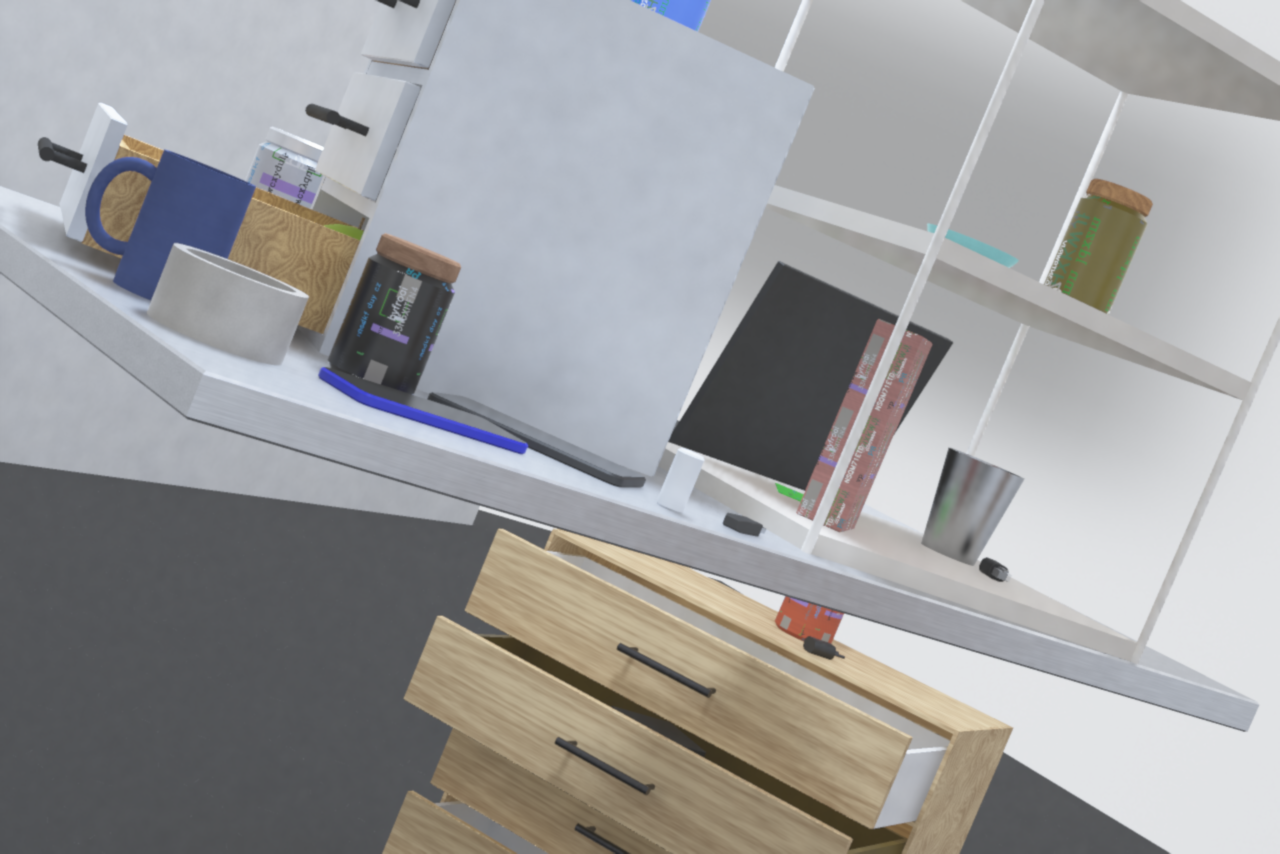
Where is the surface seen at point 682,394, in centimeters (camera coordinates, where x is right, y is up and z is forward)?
(3.4, 2.6, 157.2)

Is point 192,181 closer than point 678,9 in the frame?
Yes

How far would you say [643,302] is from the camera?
1.548 m

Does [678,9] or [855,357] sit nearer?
[678,9]

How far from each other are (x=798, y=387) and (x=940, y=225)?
44.1 centimetres

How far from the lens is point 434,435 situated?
1.276 meters

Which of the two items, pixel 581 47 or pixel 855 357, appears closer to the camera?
pixel 581 47

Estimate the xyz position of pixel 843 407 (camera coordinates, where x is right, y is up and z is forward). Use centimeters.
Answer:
(16.0, 1.5, 157.1)

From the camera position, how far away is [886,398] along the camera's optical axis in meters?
1.564

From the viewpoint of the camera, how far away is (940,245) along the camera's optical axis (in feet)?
4.826

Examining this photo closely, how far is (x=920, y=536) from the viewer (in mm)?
1875

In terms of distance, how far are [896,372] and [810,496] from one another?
0.390 feet

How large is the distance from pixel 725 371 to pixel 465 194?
39.6 cm

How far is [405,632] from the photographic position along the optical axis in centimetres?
490.9

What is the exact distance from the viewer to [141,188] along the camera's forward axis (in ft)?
4.724

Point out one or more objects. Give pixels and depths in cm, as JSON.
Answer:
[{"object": "phone", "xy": [547, 443], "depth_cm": 142.3}, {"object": "jar", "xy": [395, 314], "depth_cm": 136.8}]

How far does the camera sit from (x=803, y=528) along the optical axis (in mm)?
1502

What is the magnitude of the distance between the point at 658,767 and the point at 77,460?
3093 mm
